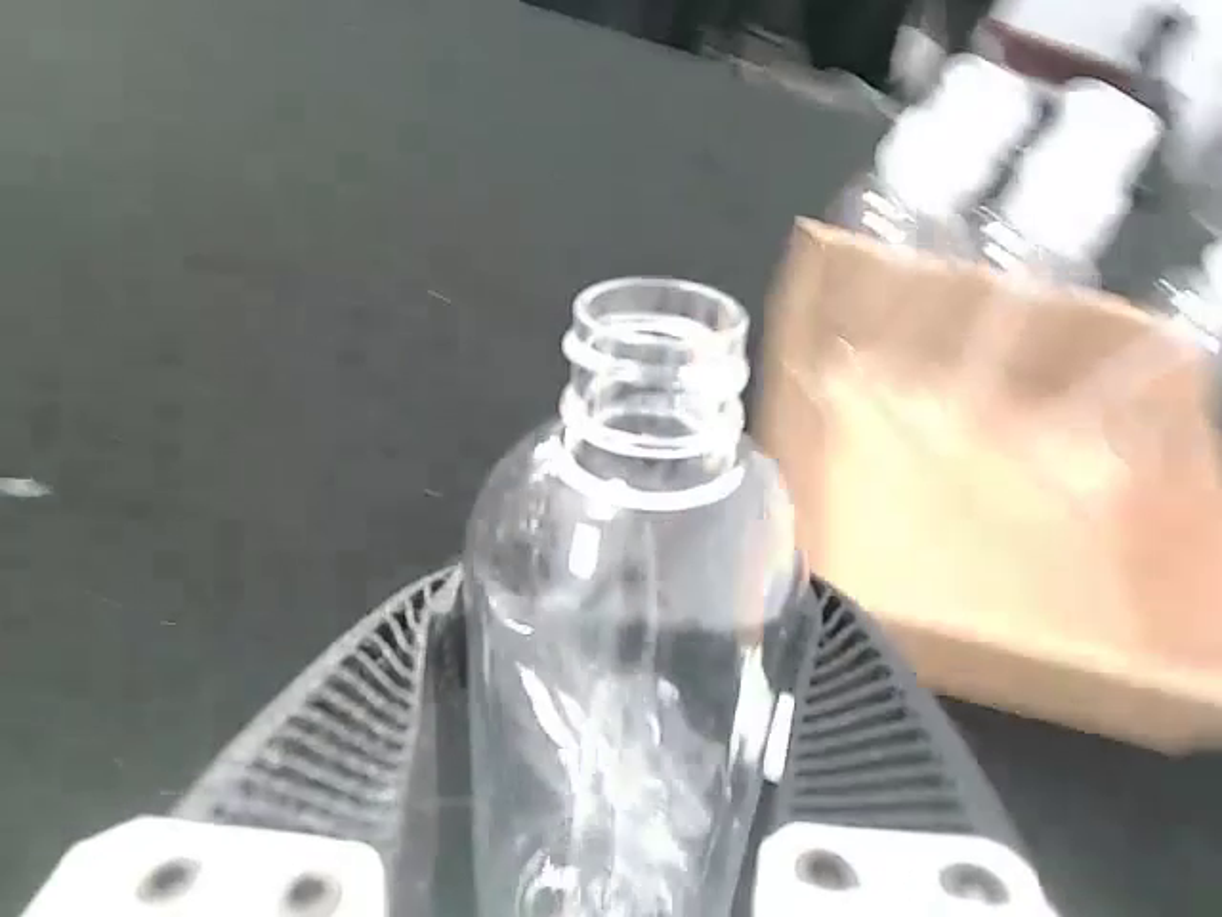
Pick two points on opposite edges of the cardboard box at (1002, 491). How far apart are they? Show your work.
Physical span ~ 15.9 cm
Edge pixels: (952, 693), (1054, 289)
Span in pixels = sqrt((1054 - 952)**2 + (693 - 289)**2) = 417 px
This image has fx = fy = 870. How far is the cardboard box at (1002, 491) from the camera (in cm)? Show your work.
Depth = focal length * physical span / span in pixels = 870 * 15.9 / 417 = 33.2 cm
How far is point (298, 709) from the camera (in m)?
0.093
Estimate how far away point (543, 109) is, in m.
0.434
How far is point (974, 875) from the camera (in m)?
0.074
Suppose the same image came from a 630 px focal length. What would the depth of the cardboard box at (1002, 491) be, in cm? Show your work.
Depth = focal length * physical span / span in pixels = 630 * 15.9 / 417 = 24.0 cm
